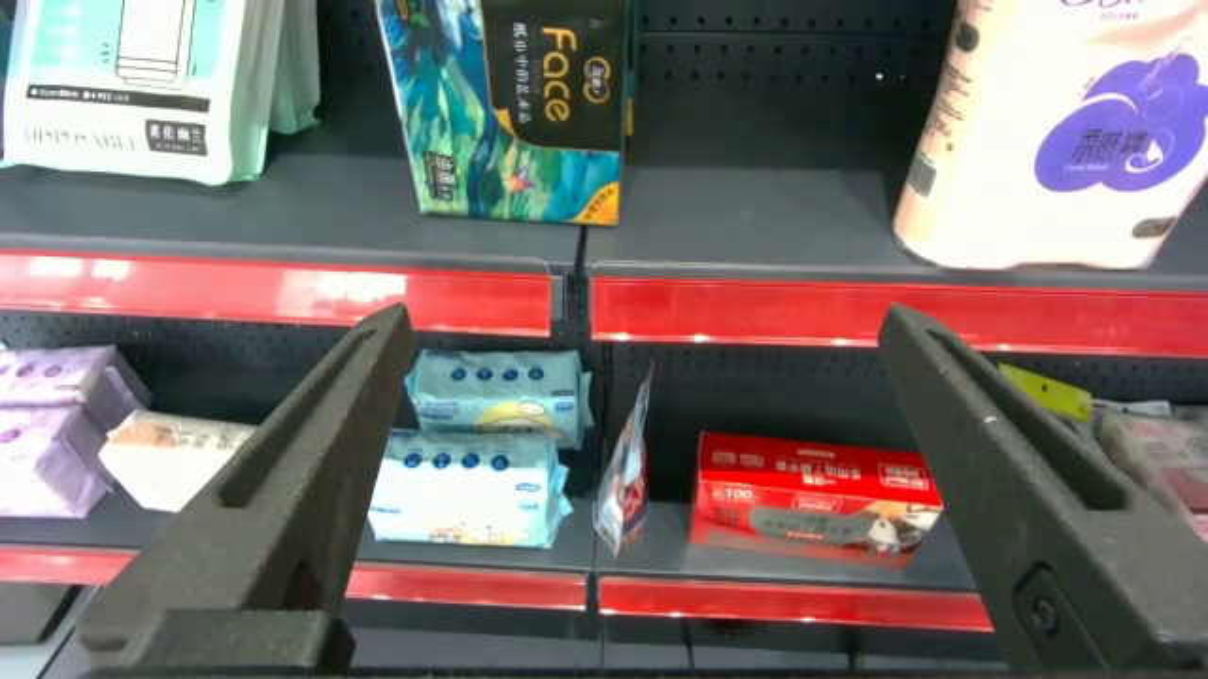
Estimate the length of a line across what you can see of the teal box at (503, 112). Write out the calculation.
Actual span ≈ 13.8 cm
Endpoints: (401, 112), (629, 112)
Apparent span = 629 - 401 = 228 px
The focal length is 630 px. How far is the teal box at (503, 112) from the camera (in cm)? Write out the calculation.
Distance = focal length * actual span / apparent span = 630 * 13.8 / 228 = 38.1 cm
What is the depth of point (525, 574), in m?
0.666
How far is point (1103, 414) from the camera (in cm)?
80.7
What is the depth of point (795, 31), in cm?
56.1
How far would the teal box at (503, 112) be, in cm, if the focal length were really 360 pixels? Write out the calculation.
Distance = focal length * actual span / apparent span = 360 * 13.8 / 228 = 21.8 cm
